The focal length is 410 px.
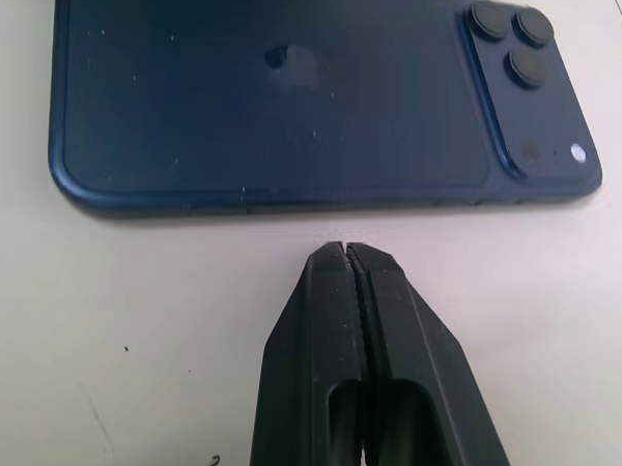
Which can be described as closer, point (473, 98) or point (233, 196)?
point (233, 196)

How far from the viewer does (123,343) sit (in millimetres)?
90

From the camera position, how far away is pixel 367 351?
62 mm

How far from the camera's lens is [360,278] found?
74 millimetres

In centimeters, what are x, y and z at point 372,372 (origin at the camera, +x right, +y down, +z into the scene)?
(0.9, 2.0, 6.0)

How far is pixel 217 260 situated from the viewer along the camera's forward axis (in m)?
0.096

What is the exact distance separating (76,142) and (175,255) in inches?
1.35

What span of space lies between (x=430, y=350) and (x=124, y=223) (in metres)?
0.072

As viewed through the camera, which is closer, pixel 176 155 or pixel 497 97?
pixel 176 155

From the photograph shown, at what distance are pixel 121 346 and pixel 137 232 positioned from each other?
25 millimetres

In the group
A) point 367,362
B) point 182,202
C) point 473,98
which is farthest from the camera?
point 473,98

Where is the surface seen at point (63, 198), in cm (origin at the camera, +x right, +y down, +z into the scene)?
(-5.8, -0.8, 9.5)

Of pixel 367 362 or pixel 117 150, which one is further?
pixel 117 150

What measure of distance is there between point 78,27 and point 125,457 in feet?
0.310

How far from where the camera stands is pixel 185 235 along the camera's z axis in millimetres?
94

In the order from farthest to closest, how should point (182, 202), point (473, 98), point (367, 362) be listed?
point (473, 98) > point (182, 202) > point (367, 362)

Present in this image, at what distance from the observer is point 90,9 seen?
0.092m

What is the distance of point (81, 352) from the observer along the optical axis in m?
0.088

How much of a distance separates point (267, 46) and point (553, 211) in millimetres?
109

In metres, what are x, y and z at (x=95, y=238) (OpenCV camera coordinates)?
(-0.050, 0.001, 0.094)

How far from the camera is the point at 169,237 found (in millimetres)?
93

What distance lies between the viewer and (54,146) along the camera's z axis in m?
0.090

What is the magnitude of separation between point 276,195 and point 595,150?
12.0 centimetres
